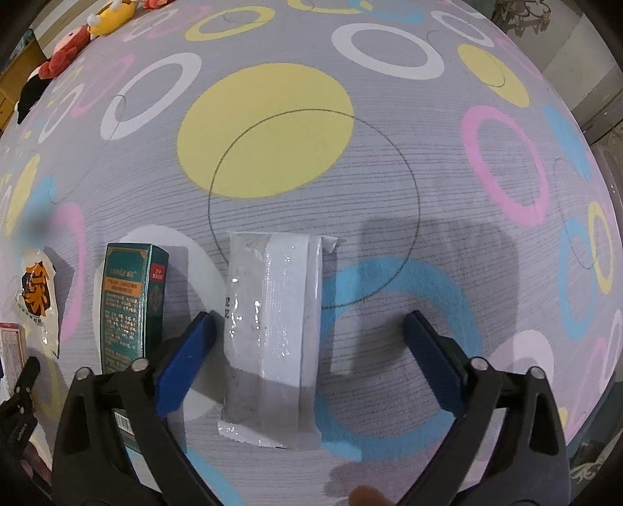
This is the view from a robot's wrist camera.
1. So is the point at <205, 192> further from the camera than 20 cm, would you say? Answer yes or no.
No
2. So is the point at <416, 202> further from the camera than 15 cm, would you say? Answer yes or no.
No
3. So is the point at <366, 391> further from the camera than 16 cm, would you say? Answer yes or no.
No
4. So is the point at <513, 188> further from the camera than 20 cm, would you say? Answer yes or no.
No
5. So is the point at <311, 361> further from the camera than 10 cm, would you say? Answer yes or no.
No
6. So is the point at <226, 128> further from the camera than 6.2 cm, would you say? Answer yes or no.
Yes
